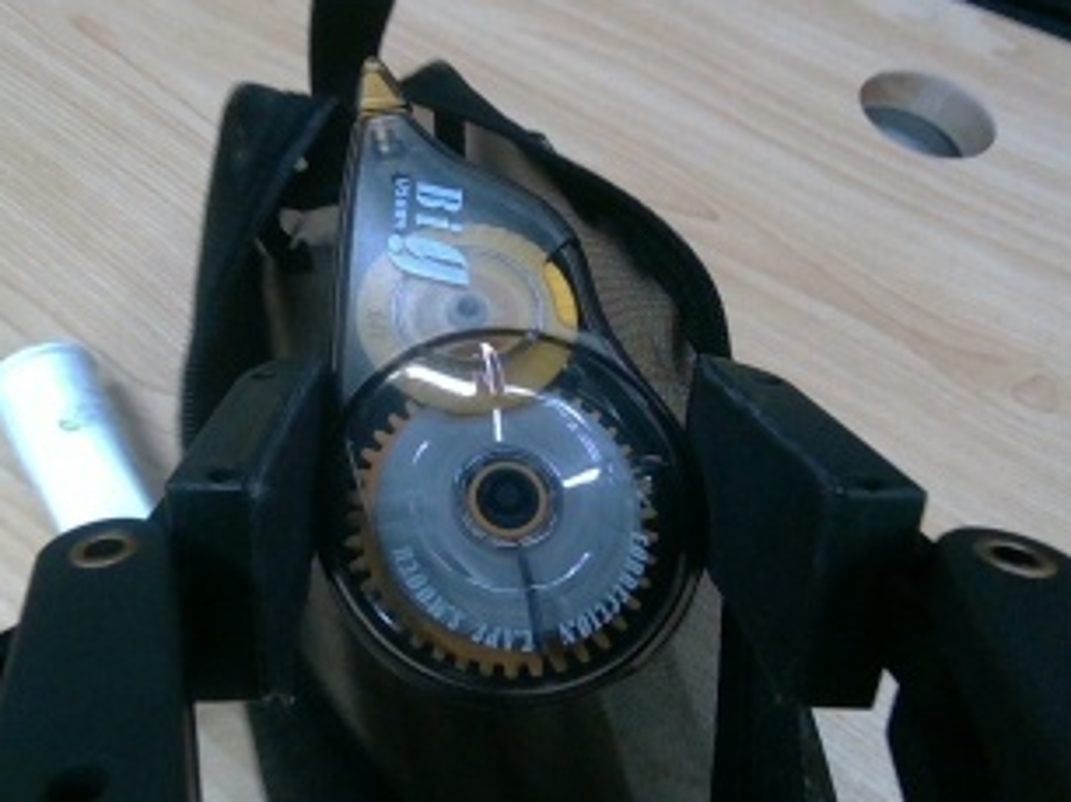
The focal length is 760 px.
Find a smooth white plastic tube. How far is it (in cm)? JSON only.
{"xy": [47, 393], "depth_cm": 17.5}
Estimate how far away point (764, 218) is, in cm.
25.3
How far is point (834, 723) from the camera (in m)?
0.168
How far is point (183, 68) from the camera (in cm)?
27.5
